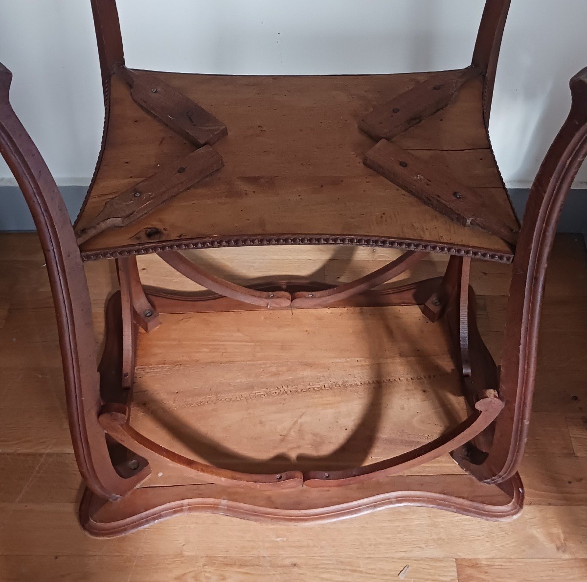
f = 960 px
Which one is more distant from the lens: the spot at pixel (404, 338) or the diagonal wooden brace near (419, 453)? the spot at pixel (404, 338)
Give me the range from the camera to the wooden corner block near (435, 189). 102.4 centimeters
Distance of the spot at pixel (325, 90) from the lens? 117.3 centimeters
